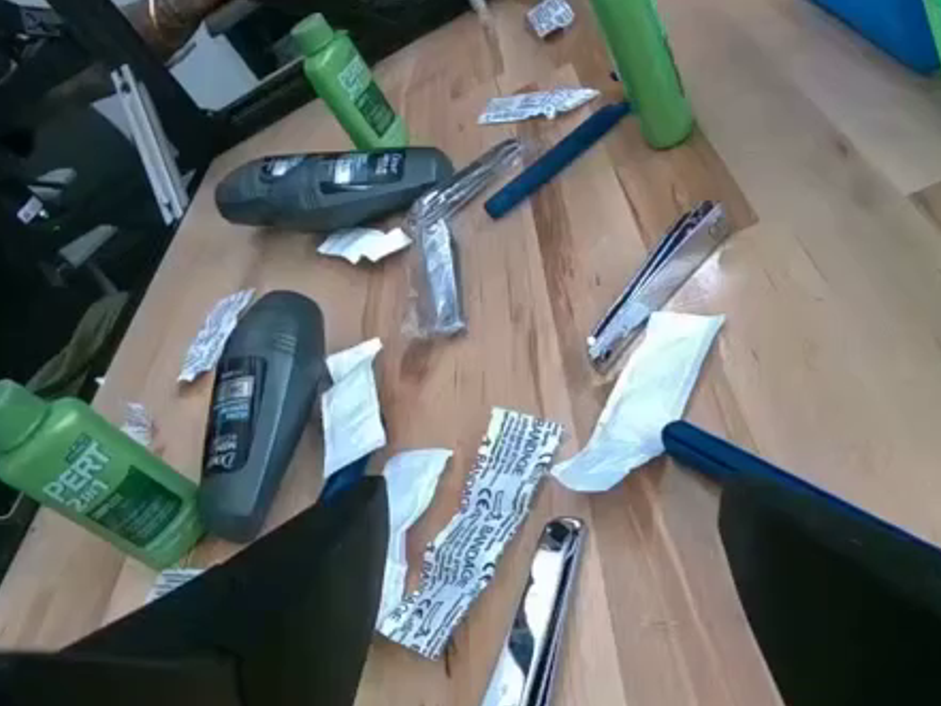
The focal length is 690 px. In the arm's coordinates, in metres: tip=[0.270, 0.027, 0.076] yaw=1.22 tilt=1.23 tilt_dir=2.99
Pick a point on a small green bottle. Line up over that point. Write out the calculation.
Small green bottle: pixel (630, 30)
Going straight down, the gripper lands at: (722, 703)
Offset right in the picture ≈ 0.037 m, after correcting for the viewing angle (in raw pixels, the point is left of the landing spot)
Offset up in the picture ≈ 0.243 m
Picture right, in the arm's axes = (cos(yaw), sin(yaw)) = (cos(1.22), sin(1.22)) = (0.344, 0.939)
Picture up, in the arm's axes = (-sin(yaw), cos(yaw)) = (-0.939, 0.344)
Move = offset right × picture right + offset up × picture up = 0.037 × (0.344, 0.939) + 0.243 × (-0.939, 0.344) = (-0.215, 0.118) m
Target = tip + move = (0.270, 0.027) + (-0.215, 0.118) = (0.055, 0.145) m
Distance to move = √((-0.215)² + 0.118²) = 0.245 m
Already lined up (within 0.02 m)? 0.245 ≥ 0.02, so no
